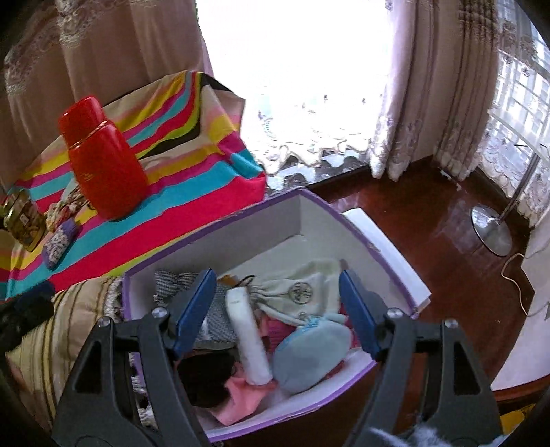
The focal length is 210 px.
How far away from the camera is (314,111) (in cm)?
87.1

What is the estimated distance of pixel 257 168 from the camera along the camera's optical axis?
381 millimetres

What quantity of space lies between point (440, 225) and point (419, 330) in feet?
4.39

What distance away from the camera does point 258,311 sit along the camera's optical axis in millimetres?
259

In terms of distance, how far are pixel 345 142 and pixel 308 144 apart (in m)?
0.28

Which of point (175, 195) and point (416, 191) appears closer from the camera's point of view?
point (175, 195)

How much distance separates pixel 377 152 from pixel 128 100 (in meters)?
1.17

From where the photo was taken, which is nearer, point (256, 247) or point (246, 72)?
point (256, 247)

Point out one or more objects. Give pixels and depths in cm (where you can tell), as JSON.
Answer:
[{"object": "beige striped cushion", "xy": [52, 344]}, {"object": "cream drawstring bag", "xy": [303, 285], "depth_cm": 27.4}, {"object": "tin", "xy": [22, 220]}, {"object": "white roll", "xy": [249, 344], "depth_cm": 22.5}, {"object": "purple-rimmed white box", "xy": [309, 224], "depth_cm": 35.1}, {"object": "pink cloth", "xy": [241, 395]}]

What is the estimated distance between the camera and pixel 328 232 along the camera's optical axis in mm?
312

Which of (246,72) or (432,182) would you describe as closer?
(246,72)

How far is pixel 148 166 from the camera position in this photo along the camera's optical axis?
43.5cm

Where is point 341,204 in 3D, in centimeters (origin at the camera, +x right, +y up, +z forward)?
(36.6, 6.1, 117.5)

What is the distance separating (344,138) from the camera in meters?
1.11

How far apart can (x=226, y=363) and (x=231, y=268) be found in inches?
6.96

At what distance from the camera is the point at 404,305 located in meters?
0.20

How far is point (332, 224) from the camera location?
0.30 meters

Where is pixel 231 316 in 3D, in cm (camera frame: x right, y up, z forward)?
(-5.9, -13.0, 24.4)
